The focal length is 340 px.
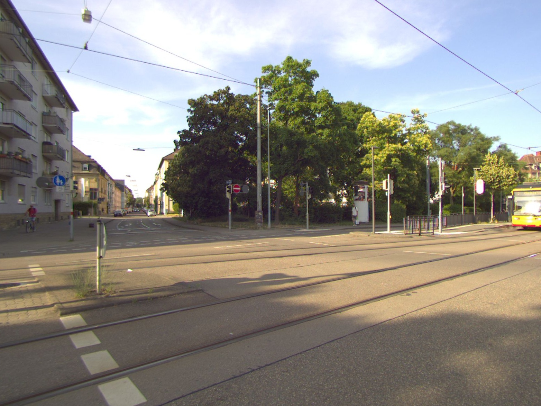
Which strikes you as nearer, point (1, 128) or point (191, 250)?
point (191, 250)

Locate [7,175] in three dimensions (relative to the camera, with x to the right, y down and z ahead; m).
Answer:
(-19.99, -2.02, 24.89)

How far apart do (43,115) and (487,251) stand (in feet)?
126

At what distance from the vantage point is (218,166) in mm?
30441

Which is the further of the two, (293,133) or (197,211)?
(197,211)

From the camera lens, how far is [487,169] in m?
31.0

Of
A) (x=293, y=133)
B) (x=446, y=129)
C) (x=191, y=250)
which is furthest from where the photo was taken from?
(x=446, y=129)

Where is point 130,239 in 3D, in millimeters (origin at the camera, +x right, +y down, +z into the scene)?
(-6731, 1688, 15983)

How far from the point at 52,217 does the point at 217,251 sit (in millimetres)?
35547

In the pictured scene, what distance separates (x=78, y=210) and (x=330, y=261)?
59.7 metres

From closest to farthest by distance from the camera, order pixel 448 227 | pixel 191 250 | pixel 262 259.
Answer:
pixel 262 259 < pixel 191 250 < pixel 448 227

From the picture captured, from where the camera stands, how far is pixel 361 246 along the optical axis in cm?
1244

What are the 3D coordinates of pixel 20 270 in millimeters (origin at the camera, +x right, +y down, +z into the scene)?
(-5910, 1524, 7753)

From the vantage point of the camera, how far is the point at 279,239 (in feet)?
47.6

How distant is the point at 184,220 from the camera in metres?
37.4

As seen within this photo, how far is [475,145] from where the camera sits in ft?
172

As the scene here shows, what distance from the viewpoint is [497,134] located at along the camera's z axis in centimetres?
4969

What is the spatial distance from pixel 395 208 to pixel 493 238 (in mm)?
21112

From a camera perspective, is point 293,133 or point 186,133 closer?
point 293,133

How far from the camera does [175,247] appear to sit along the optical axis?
12234mm

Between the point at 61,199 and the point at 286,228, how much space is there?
33.6 metres

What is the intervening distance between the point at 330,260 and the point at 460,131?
5162 centimetres

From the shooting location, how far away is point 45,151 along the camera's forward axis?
33273 mm
